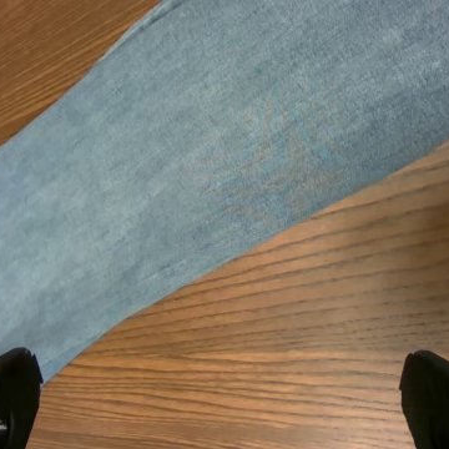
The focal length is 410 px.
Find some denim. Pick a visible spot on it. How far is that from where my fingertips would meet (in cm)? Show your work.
Where the fingertips would meet: at (218, 371), depth ≈ 9.5 cm
Denim: at (255, 105), depth ≈ 25.0 cm
Ahead = object depth - fingertip depth = 25.0 - 9.5 = 15.5 cm
Right of the fingertips ≈ 2.2 cm
Down from the fingertips ≈ -10.8 cm
Distance = sqrt(ahead^2 + right^2 + down^2) = sqrt(15.5^2 + 2.2^2 + (-10.8)^2) = 19.0 cm
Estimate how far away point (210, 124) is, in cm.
26.5
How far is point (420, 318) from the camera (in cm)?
22.8
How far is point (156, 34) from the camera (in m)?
0.272
